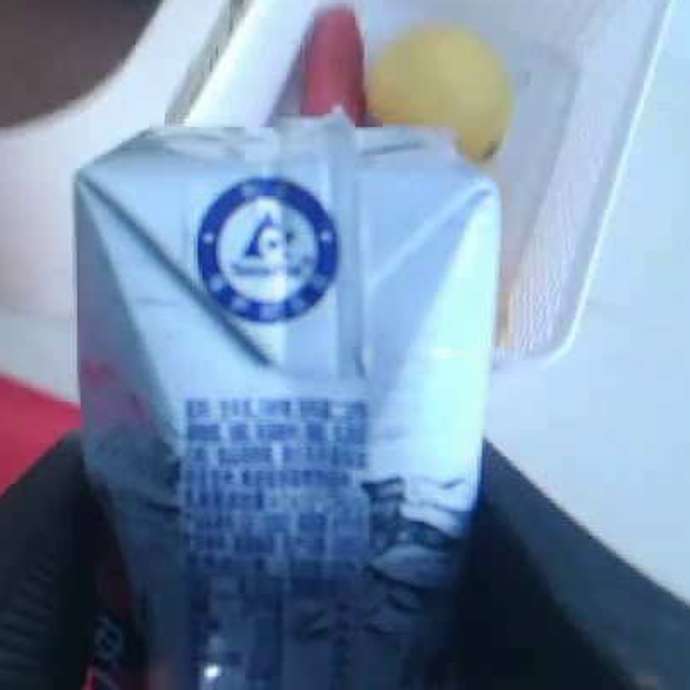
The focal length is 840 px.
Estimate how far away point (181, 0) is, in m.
0.25
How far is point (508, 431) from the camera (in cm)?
34.8
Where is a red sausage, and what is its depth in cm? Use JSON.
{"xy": [335, 47], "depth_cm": 38.8}
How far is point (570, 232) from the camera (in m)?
0.31
